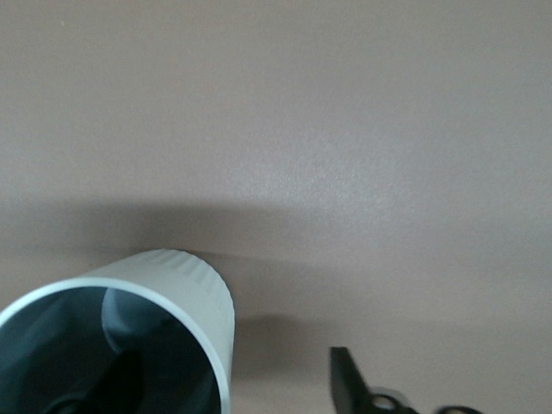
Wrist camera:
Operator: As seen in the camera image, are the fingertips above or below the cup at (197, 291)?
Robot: The fingertips appear below the cup at (197, 291) in the camera image.
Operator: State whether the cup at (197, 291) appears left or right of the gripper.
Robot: The answer is left.
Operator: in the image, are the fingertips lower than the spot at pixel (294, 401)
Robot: No.
